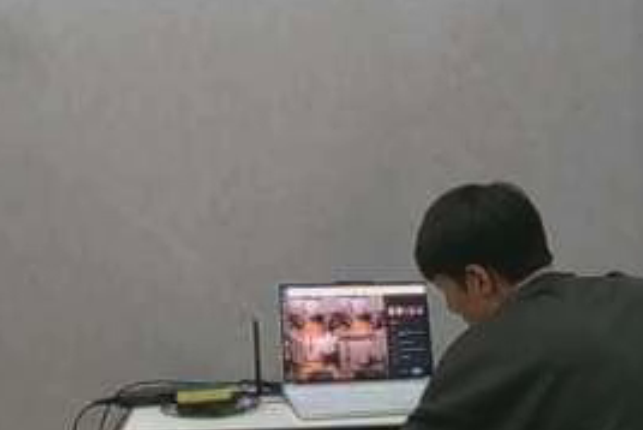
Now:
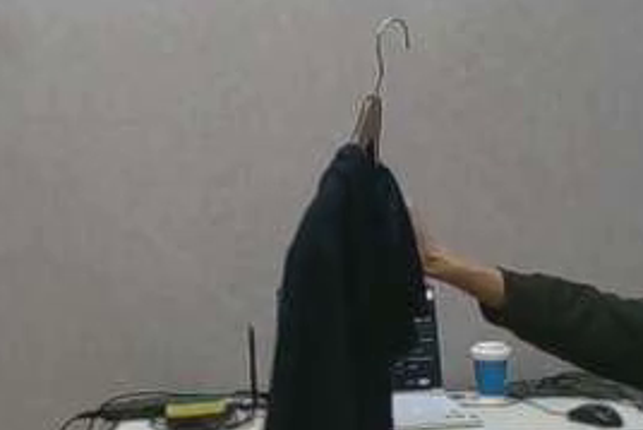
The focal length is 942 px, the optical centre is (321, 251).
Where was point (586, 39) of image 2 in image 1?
[570, 49]
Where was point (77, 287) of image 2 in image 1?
[93, 282]
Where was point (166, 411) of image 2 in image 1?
[177, 398]
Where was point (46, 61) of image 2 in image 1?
[63, 71]
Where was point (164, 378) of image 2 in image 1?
[174, 367]
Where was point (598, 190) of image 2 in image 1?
[582, 191]
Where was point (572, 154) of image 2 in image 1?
[557, 157]
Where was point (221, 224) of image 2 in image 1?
[227, 224]
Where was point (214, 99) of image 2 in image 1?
[220, 106]
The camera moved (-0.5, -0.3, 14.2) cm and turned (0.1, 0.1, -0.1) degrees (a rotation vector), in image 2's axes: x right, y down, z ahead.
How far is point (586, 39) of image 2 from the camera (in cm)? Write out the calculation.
Same point in image 1: (570, 49)
Lens distortion: small
Corrected for the turn = (570, 49) rotated by (-0.1, -0.1, 0.1) degrees = (568, 51)
Shift in x = 568 − 586 = -18 px
Pixels from centre = 568 − 321 = 247 px
Depth = (focal length × move right − pixels from centre × move ahead) ÷ shift = (942 × (-0.5) − 247 × 14.2) ÷ (-18) = (-471 − 3507.4) ÷ (-18) = -3978.4 ÷ (-18) = 221.0 cm
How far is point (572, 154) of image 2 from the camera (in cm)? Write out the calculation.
Same point in image 1: (557, 157)
Lens distortion: small
Corrected for the turn = (557, 157) rotated by (-0.1, -0.1, 0.1) degrees = (555, 159)
Shift in x = 555 − 572 = -17 px
Pixels from centre = 555 − 321 = 234 px
Depth = (focal length × move right − pixels from centre × move ahead) ÷ shift = (942 × (-0.5) − 234 × 14.2) ÷ (-17) = (-471 − 3322.8) ÷ (-17) = -3793.8 ÷ (-17) = 223.2 cm
